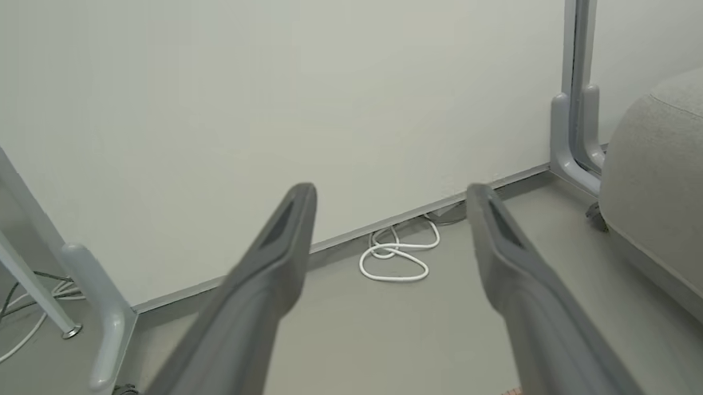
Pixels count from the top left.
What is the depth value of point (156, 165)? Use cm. Depth: 66.2 cm.
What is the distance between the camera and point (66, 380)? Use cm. That's 78.4 cm.
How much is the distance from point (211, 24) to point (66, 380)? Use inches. Close to 27.6 in.
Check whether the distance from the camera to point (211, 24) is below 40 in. Yes.
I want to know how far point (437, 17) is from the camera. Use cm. 62.7 cm, roughly.
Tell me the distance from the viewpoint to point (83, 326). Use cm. I'd say 89.6 cm.
